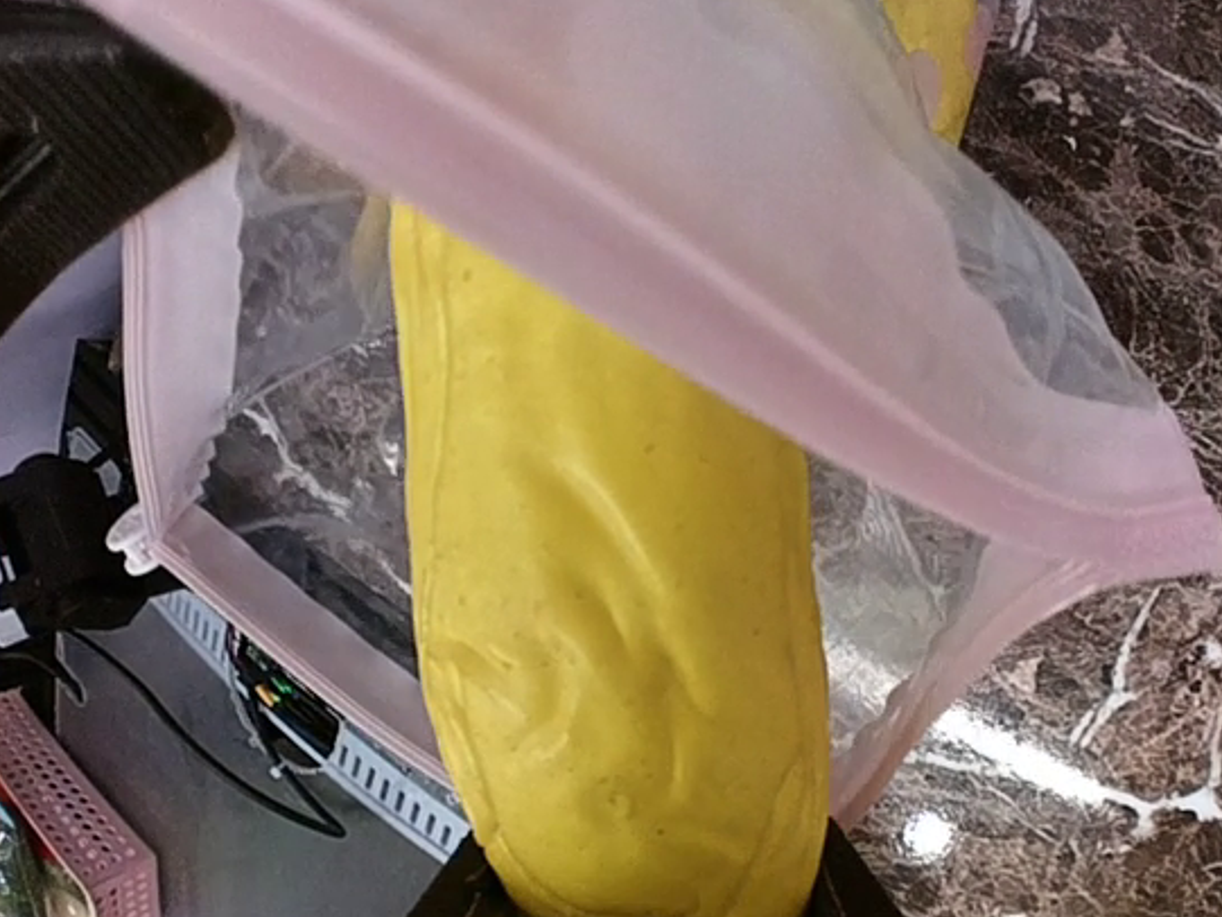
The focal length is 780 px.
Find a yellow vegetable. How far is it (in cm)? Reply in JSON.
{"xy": [617, 626], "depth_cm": 6.1}
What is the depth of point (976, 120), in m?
0.256
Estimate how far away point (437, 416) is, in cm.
6.7
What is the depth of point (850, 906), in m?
0.070
